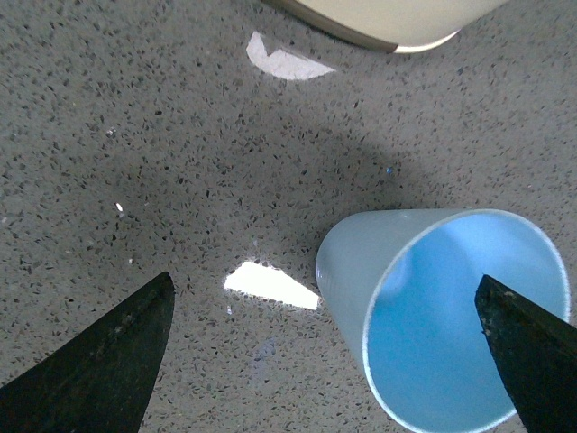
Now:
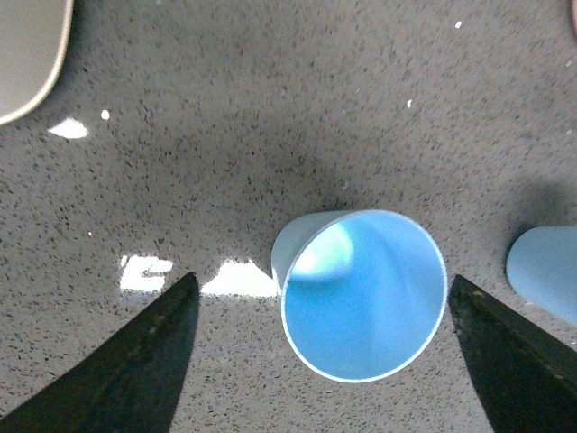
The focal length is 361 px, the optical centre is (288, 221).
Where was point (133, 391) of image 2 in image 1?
on the gripper
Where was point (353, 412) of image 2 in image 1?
out of view
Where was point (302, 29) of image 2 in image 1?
out of view
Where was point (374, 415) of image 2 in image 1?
out of view
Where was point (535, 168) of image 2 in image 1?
out of view
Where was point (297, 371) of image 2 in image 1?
hidden
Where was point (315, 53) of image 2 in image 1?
out of view
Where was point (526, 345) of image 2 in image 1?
on the gripper
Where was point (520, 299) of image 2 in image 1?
out of view
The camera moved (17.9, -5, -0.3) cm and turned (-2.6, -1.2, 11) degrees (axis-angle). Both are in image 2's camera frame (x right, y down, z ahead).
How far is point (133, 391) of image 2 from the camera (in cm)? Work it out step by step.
In image 1: it moves with the camera, so can't triangulate
Depth by eye: about 6.6 cm
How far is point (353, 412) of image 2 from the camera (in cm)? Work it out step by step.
In image 1: out of view, so can't triangulate
Depth by eye: about 24.6 cm
